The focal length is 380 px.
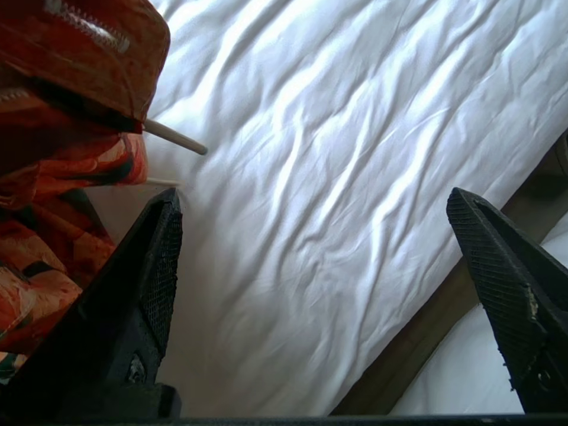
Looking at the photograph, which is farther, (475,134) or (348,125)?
(475,134)

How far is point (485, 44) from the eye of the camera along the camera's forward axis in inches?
20.98

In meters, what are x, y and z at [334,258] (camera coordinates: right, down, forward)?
(0.061, 0.055, 0.466)

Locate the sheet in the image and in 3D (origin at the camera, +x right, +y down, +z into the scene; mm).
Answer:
(325, 148), at (47, -74, 446)

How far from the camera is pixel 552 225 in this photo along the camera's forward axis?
44.68 inches

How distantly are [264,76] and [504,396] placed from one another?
847 millimetres

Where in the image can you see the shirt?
[18, 178]

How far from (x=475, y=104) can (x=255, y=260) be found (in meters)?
0.380

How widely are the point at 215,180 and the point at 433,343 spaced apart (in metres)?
0.917

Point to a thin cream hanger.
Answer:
(177, 137)

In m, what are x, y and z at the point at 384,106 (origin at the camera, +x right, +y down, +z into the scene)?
(0.124, -0.132, 0.475)

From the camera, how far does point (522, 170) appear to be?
1.955ft

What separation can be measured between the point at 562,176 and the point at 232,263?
1.219m

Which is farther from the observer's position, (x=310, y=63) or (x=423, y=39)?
(x=423, y=39)

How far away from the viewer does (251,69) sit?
0.405 metres

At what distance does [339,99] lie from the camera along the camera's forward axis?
1.472 ft

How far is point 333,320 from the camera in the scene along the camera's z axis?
47.3cm

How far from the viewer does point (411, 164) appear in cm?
49.8

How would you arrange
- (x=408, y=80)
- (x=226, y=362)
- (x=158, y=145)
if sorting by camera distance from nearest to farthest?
(x=158, y=145) < (x=226, y=362) < (x=408, y=80)

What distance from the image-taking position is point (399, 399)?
99.5 centimetres
